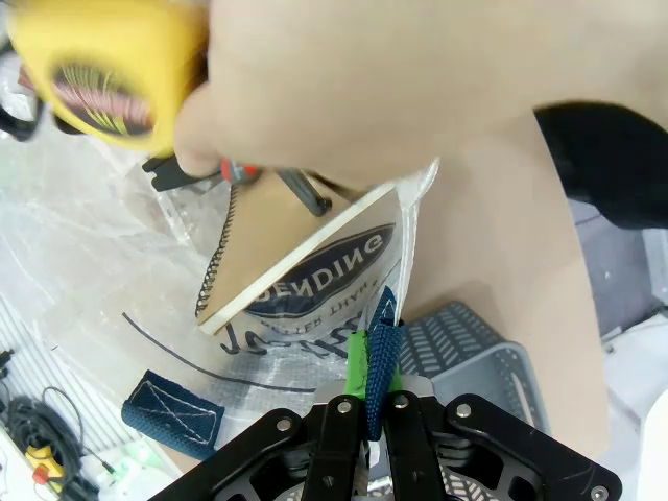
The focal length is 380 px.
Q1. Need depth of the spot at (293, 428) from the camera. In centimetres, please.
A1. 9.2

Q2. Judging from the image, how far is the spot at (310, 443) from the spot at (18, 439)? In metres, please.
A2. 0.793

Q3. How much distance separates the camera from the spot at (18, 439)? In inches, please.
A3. 20.1

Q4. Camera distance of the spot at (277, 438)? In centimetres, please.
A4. 8.9

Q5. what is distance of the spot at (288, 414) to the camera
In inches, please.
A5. 3.8

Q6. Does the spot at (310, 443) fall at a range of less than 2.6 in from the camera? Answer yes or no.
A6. no

